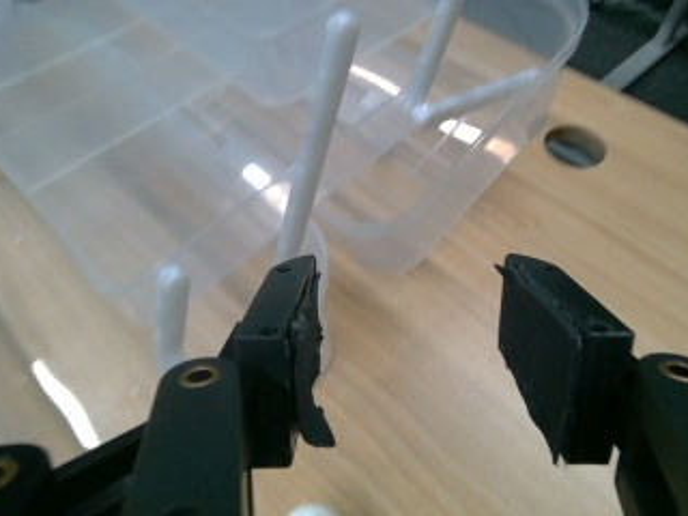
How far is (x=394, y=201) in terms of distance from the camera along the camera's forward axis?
0.351 m

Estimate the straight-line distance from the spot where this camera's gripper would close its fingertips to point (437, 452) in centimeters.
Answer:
18.0

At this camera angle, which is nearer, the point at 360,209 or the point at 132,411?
the point at 132,411

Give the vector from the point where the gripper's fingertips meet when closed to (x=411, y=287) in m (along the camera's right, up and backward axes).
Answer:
(0.030, -0.013, -0.200)

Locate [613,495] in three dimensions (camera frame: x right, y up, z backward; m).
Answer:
(0.142, -0.125, -0.237)

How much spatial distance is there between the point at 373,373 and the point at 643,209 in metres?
0.237

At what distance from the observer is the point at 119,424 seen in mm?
277

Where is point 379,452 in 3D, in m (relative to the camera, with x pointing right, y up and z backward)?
(0.020, -0.108, -0.258)

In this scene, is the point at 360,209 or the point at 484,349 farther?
the point at 360,209

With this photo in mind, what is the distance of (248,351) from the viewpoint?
7.2 centimetres

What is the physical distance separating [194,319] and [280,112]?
0.190 metres

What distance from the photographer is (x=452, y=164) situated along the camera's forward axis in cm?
36.6

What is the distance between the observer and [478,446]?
0.256 meters

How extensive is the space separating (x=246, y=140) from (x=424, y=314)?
205 mm

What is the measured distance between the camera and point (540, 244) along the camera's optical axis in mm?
324

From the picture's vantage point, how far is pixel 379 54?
0.433m

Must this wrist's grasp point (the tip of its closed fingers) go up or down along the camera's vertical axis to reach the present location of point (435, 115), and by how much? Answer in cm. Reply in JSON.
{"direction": "up", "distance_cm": 12.6}

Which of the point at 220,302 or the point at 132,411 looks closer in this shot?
the point at 132,411

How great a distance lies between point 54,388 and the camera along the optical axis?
0.960 feet

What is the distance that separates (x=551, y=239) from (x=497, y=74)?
0.616ft

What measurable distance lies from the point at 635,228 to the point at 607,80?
1249 millimetres

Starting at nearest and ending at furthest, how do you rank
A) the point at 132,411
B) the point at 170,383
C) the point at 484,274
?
the point at 170,383 → the point at 132,411 → the point at 484,274

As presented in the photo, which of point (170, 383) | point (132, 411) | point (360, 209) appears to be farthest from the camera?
point (360, 209)

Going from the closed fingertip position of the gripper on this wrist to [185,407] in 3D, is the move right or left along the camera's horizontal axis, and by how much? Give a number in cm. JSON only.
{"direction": "left", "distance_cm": 3.6}

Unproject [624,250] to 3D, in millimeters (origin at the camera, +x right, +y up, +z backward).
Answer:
(197, 5, -316)

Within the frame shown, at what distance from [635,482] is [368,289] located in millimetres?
251

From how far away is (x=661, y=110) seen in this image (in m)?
1.275
